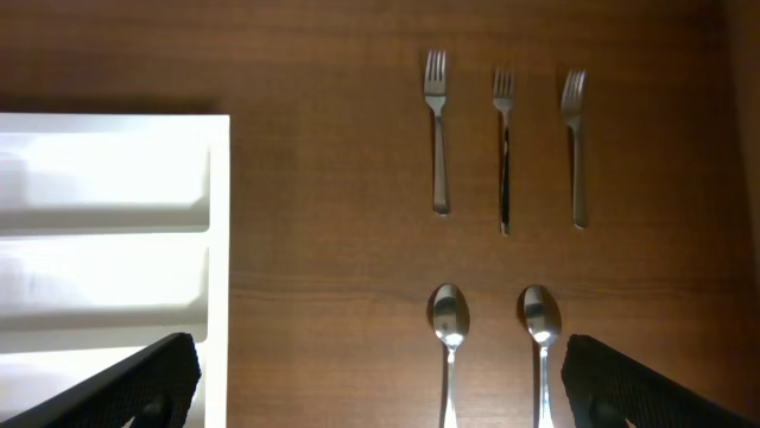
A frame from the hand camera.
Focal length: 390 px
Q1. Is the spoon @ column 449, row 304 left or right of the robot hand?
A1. right

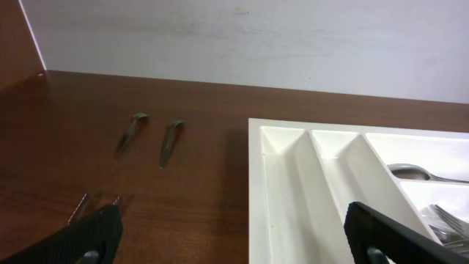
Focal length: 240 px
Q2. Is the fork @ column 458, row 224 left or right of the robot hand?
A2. right

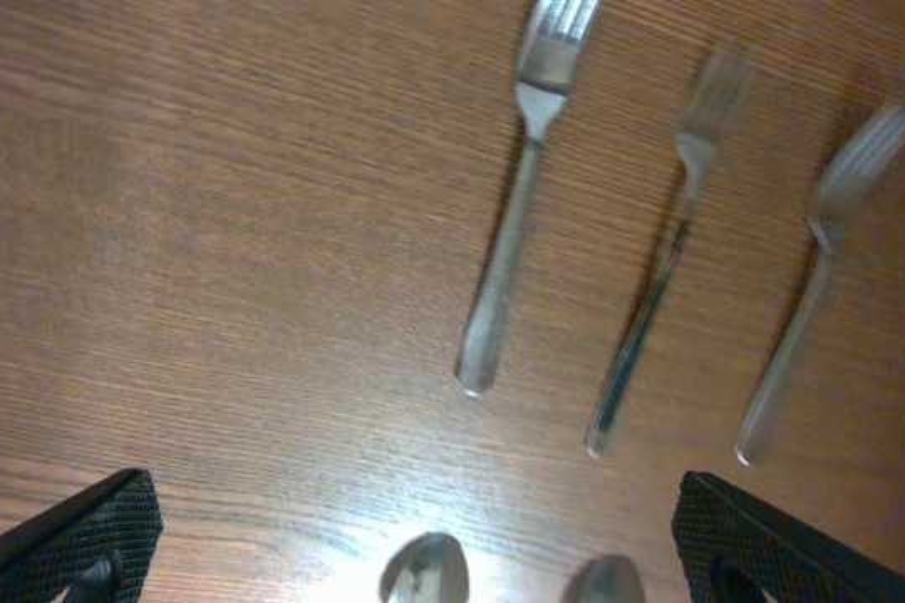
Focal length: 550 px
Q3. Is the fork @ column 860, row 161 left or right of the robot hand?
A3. right

